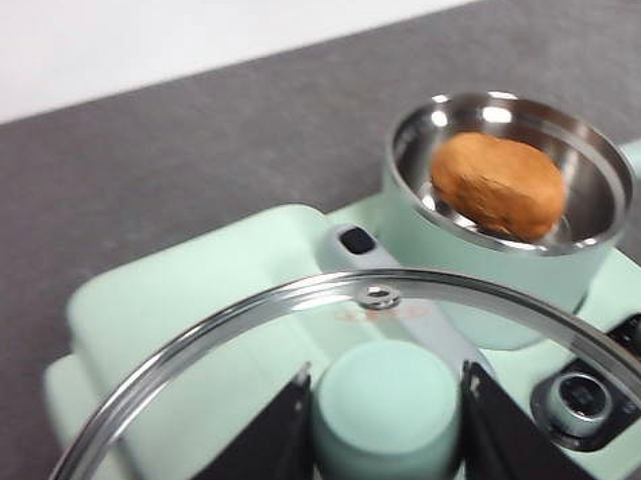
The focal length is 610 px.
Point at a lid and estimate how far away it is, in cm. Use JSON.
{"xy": [331, 395], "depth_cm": 11.3}
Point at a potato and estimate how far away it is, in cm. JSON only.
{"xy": [499, 181], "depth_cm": 38.2}
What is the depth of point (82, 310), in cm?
34.1
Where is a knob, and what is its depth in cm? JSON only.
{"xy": [576, 399], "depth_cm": 34.3}
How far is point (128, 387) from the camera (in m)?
0.160
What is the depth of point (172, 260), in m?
0.373
